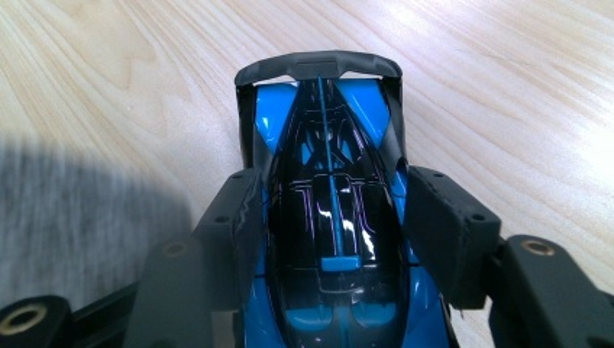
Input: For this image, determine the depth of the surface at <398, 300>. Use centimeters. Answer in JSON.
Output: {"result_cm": 8.2}
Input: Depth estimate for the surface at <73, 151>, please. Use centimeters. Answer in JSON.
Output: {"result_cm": 15.3}
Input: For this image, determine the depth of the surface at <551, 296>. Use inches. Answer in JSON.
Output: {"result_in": 2.0}
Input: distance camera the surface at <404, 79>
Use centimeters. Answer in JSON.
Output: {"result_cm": 17.1}
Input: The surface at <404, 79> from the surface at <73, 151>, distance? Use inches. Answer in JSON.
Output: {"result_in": 6.8}
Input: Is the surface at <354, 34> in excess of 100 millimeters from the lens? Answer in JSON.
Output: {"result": true}
